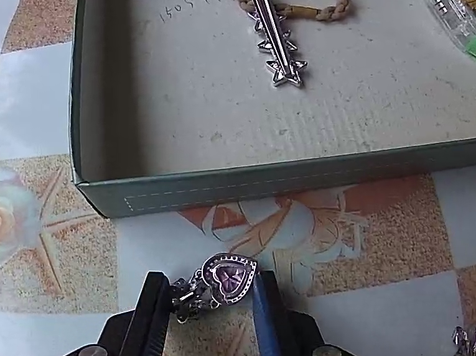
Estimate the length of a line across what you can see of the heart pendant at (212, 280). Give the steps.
Actual span ≈ 1.6 cm
Opposite edges: (205, 261), (222, 305)
Span in the image = sqrt((222 - 205)^2 + (305 - 261)^2) = 47 px
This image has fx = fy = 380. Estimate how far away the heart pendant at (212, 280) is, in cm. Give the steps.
Distance = focal length * actual span / span in the image = 380 * 1.6 / 47 = 12.9 cm
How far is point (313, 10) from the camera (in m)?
0.169
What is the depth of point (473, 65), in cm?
17.0
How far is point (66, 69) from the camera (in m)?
0.166
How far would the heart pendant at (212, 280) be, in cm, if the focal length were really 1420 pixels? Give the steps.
Distance = focal length * actual span / span in the image = 1420 * 1.6 / 47 = 48.3 cm
